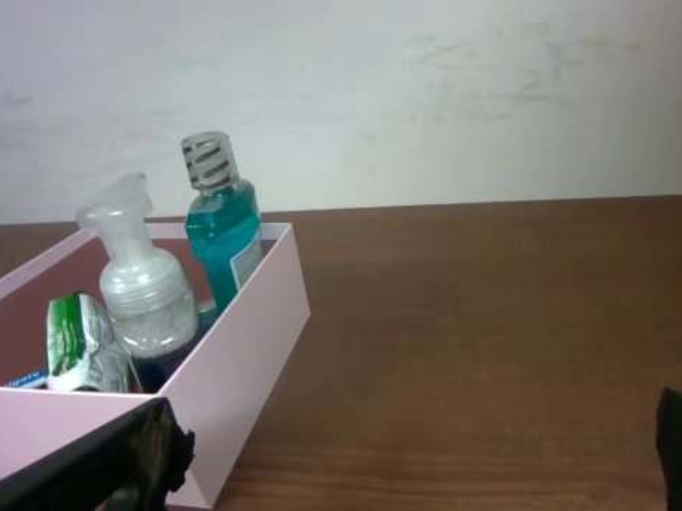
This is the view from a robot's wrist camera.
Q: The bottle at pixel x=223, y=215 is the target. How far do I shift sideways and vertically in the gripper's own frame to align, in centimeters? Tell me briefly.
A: You'd move 12.0 cm left and 3.4 cm down.
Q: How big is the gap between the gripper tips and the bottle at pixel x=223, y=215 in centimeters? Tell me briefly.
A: 25.5 cm, roughly.
